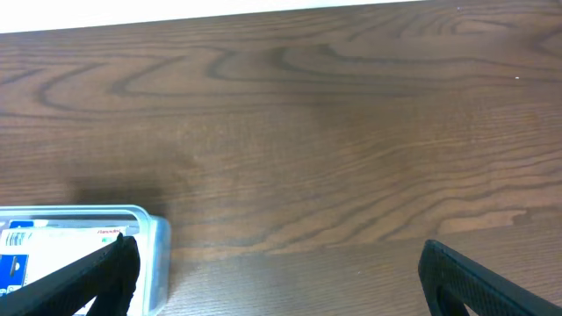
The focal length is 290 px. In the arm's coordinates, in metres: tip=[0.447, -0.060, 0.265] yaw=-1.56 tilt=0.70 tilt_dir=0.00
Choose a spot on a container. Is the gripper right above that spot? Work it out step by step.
Container: pixel (147, 226)
Spot straight below the gripper: (276, 242)
Gap right in the picture ≈ -0.142 m
Gap up in the picture ≈ 0.016 m
Picture right, in the arm's axes = (cos(yaw), sin(yaw)) = (cos(-1.56), sin(-1.56)) = (0.011, -1.000)
Picture up, in the arm's axes = (-sin(yaw), cos(yaw)) = (1.000, 0.011)
Move = gap right × picture right + gap up × picture up = -0.142 × (0.011, -1.000) + 0.016 × (1.000, 0.011) = (0.014, 0.142) m
New position = tip + move = (0.447, -0.060) + (0.014, 0.142) = (0.461, 0.082) m
Length of the move = √(0.014² + 0.142²) = 0.143 m
Lined up (within 0.02 m)? 0.143 ≥ 0.02, so no
